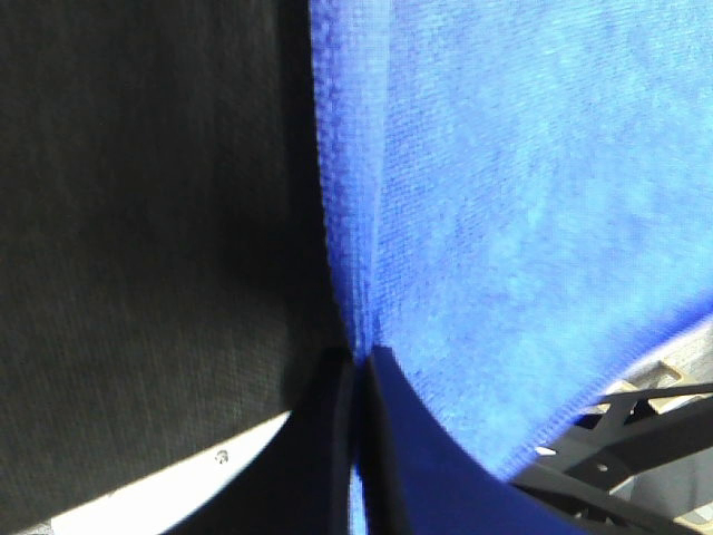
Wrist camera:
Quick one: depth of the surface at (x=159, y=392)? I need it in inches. Around 4.9in
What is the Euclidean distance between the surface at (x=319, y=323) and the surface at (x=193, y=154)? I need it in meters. Around 0.055m
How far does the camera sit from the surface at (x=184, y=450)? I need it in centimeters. Around 13.4cm
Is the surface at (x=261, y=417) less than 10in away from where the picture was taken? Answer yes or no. Yes
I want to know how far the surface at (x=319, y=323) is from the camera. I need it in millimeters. Around 142mm
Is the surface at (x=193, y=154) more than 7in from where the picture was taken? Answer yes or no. No
